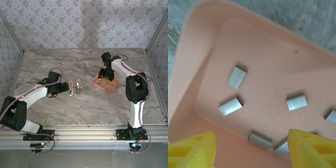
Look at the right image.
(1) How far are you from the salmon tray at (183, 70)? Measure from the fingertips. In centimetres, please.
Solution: ~7.3 centimetres
